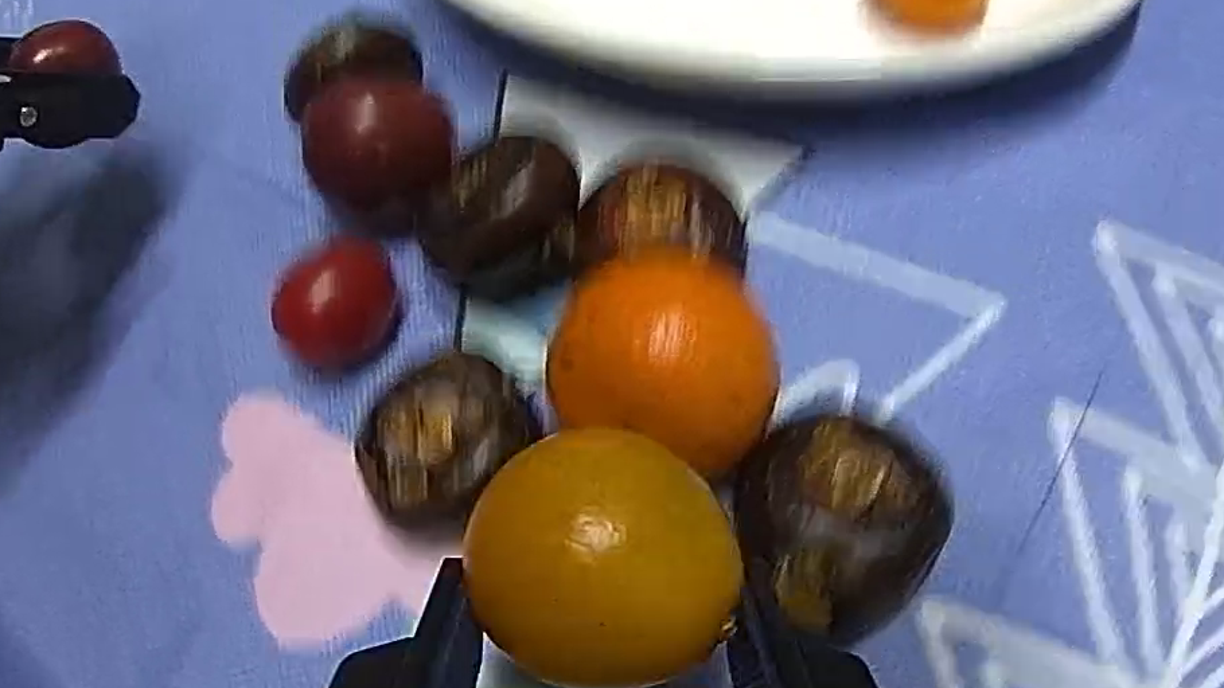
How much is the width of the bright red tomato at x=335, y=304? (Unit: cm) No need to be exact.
3 centimetres
